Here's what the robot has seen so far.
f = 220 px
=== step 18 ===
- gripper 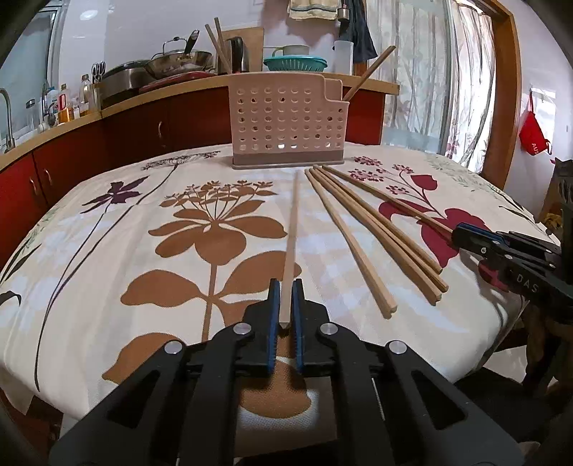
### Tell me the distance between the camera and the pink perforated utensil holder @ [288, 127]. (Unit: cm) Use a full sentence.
From the viewpoint of this photo, the pink perforated utensil holder @ [288, 127] is 29.3 cm away.

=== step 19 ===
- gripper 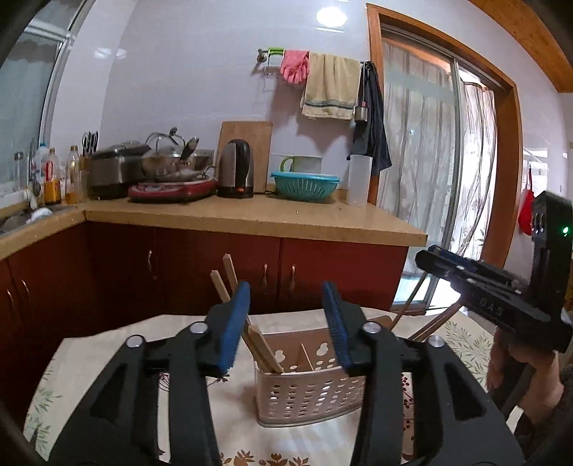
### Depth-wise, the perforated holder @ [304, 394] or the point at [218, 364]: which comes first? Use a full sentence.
Of the perforated holder @ [304, 394] and the point at [218, 364], nearest the camera position is the point at [218, 364].

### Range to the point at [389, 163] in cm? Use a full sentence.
The camera is separated from the point at [389, 163] by 97.7 cm.

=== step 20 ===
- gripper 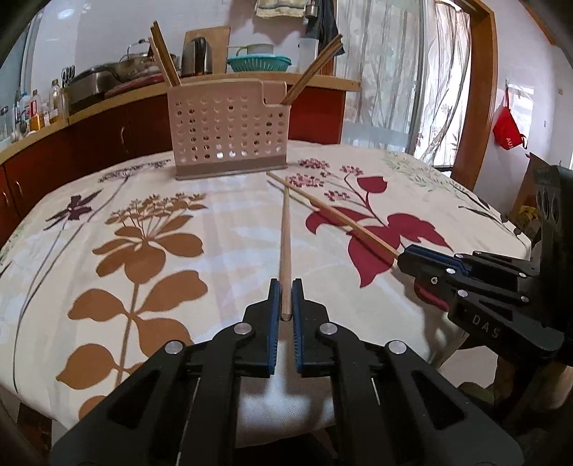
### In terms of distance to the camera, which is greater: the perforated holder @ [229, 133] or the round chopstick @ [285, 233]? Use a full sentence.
Of the two, the perforated holder @ [229, 133] and the round chopstick @ [285, 233], the farther is the perforated holder.

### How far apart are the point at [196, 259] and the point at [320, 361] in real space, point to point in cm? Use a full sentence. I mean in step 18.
The actual distance between the point at [196, 259] and the point at [320, 361] is close to 12.2 cm.

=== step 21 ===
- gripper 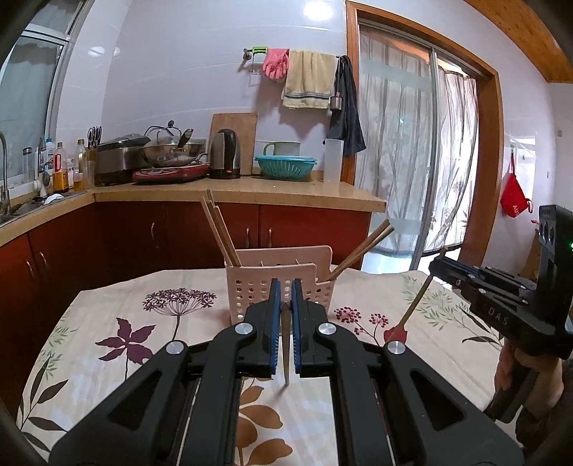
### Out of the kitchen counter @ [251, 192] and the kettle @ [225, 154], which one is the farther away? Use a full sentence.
Looking at the kitchen counter @ [251, 192] and the kettle @ [225, 154], the one further back is the kettle.

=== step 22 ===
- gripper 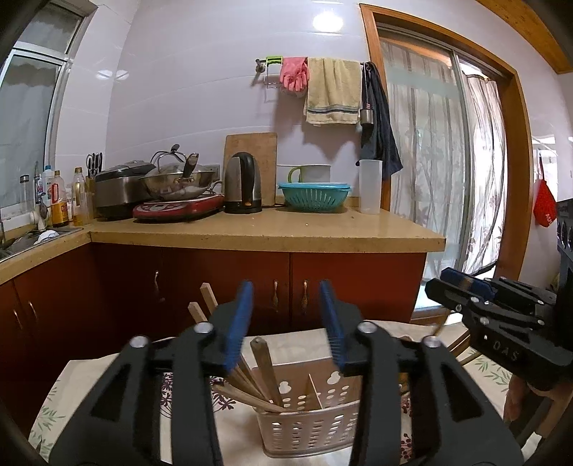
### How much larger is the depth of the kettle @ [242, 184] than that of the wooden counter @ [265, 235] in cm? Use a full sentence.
The distance from the camera to the kettle @ [242, 184] exceeds that to the wooden counter @ [265, 235] by 26.3 cm.

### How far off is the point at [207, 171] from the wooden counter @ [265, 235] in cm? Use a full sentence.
A string stretched from the wooden counter @ [265, 235] to the point at [207, 171] would measure 41.2 cm.

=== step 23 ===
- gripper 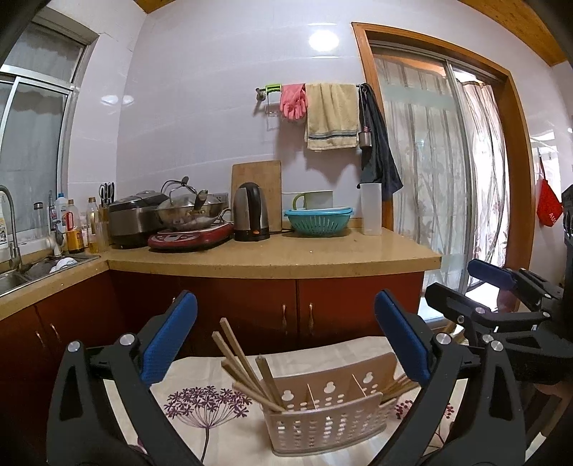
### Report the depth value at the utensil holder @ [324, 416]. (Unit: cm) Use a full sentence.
The scene depth at the utensil holder @ [324, 416] is 17.5 cm.

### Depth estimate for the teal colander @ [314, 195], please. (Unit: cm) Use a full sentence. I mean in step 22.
The camera sees the teal colander @ [314, 195] at a depth of 77.6 cm.

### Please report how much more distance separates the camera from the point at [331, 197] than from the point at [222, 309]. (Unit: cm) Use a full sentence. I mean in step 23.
From the viewpoint, the point at [331, 197] is farther than the point at [222, 309] by approximately 31.8 cm.

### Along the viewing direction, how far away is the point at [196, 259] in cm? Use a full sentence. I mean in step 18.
The depth of the point at [196, 259] is 15.5 cm.

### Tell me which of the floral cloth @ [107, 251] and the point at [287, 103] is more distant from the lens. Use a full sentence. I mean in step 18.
Of the pair the floral cloth @ [107, 251] and the point at [287, 103], the one farther out is the point at [287, 103].

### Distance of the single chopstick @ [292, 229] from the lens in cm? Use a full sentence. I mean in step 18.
From where the picture was taken, the single chopstick @ [292, 229] is about 18.9 cm away.

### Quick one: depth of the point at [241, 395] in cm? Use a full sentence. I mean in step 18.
From the lens, the point at [241, 395] is about 7.9 cm away.

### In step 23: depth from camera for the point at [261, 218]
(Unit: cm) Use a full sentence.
Relative to the camera, the point at [261, 218] sits at a depth of 85.6 cm.

